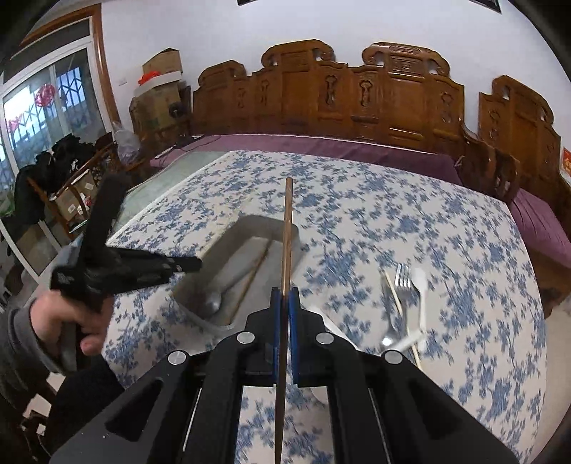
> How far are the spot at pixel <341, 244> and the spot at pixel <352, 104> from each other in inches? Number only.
43.2
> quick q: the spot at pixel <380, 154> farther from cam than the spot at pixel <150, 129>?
no
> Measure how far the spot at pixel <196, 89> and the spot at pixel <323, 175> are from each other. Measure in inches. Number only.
71.9
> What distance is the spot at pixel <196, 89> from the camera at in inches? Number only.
62.0
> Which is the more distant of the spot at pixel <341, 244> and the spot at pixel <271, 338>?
spot at pixel <341, 244>
